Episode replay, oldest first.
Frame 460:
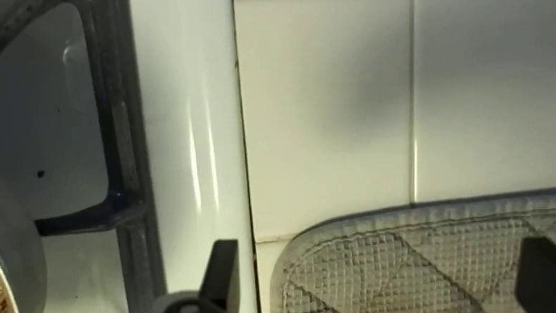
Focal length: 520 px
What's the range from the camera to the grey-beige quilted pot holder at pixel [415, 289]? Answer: Roughly 10.3 inches.
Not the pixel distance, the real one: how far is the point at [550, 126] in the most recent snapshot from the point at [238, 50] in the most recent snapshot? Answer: Close to 6.3 inches.
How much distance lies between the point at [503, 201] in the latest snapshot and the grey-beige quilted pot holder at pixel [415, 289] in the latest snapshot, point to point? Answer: approx 2.4 inches
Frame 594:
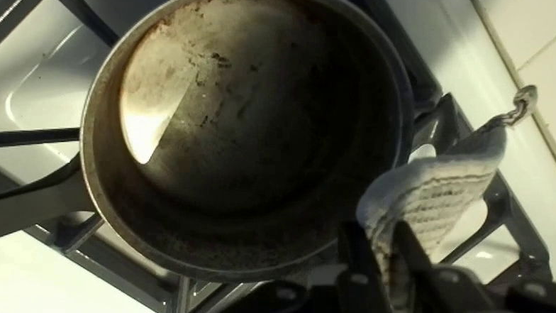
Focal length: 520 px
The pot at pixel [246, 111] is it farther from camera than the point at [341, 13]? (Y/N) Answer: Y
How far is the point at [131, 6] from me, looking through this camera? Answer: 12.7 inches from the camera.
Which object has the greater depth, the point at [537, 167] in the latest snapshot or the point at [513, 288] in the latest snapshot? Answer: The point at [537, 167] in the latest snapshot is further away.
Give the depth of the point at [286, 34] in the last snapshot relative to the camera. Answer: About 11.4 inches.
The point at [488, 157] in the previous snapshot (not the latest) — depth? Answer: Close to 10.2 inches.
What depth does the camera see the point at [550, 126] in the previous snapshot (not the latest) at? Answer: About 10.3 inches from the camera.
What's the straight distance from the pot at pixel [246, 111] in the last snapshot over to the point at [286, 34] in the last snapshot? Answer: 1.9 inches
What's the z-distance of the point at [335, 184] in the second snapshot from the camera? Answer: I'd estimate 12.8 inches.
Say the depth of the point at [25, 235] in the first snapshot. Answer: Depth: 7.3 inches.
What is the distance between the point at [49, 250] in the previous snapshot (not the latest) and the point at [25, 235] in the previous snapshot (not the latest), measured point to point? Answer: About 3.9 inches, straight-line.
